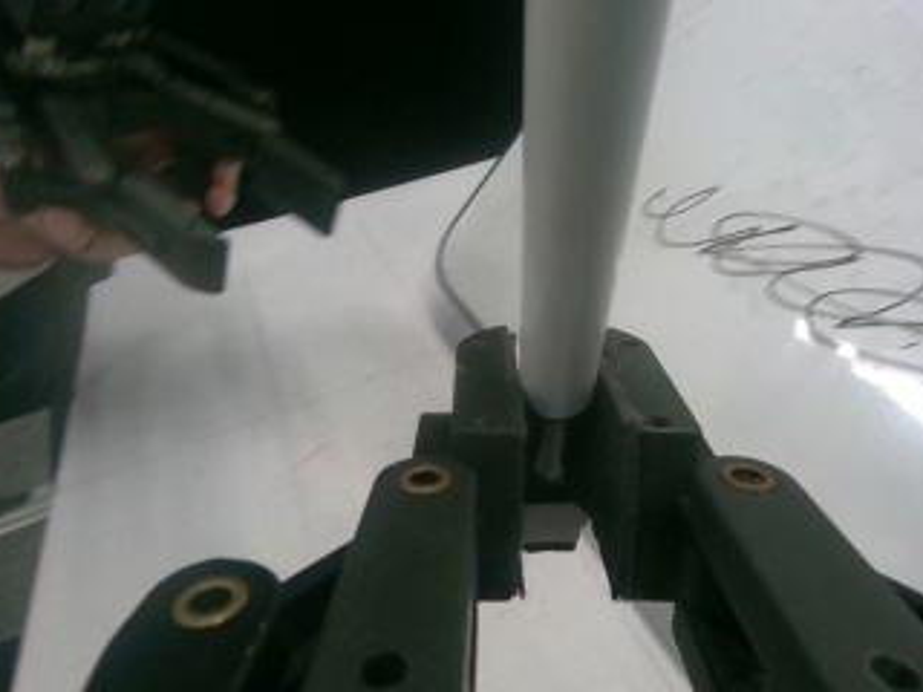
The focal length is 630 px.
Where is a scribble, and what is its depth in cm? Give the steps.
Pixel: (771, 246)
Endpoints: (802, 321), (832, 228)
Size in the image = √((832 − 802)² + (321 − 228)²) = 98 px
Physical size ≈ 3.2 cm
Distance = focal length × physical size ÷ size in the image = 630 × 3.2 ÷ 98 = 20.6 cm
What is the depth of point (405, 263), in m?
0.434
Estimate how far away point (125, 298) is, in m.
0.442
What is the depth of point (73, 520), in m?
0.284
